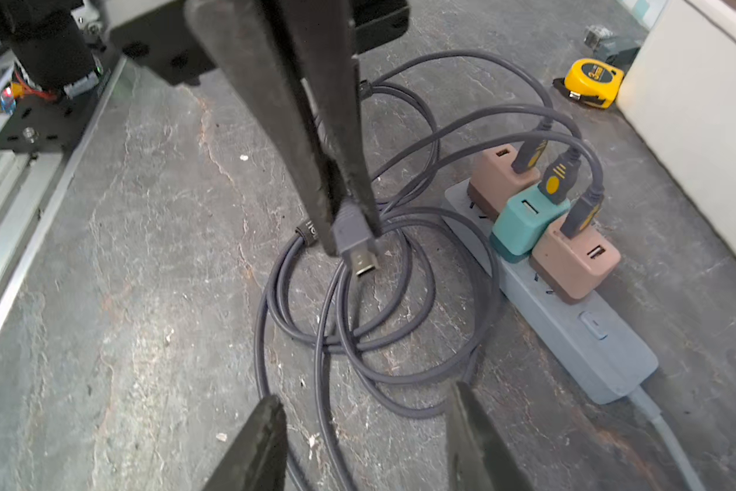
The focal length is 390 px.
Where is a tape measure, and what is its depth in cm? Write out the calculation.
Location: (593, 81)
Opposite edges: (568, 72), (617, 93)
Apparent span = sqrt((617 - 568)**2 + (93 - 72)**2) = 53 px
Actual span ~ 5.6 cm
Depth = focal length * actual span / apparent span = 390 * 5.6 / 53 = 41.2 cm
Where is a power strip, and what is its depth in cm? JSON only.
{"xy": [586, 341], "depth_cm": 25.5}
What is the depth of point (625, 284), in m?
0.311
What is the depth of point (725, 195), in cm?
32.4
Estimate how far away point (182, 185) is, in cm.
35.7
